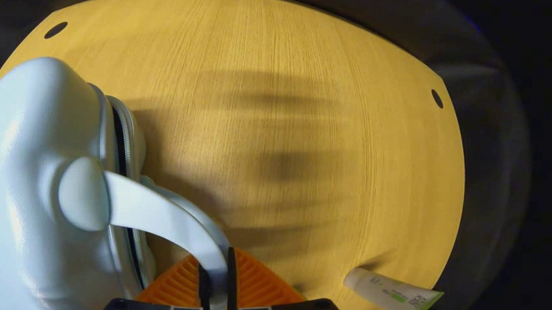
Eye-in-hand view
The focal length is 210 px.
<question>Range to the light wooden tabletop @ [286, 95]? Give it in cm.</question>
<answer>26.0 centimetres</answer>
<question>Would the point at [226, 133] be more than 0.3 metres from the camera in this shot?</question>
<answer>no</answer>
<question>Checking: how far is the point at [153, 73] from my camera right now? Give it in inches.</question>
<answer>8.2 inches</answer>
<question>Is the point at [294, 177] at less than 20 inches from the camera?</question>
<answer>yes</answer>
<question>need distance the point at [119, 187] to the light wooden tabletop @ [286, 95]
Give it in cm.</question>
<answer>22.7 centimetres</answer>
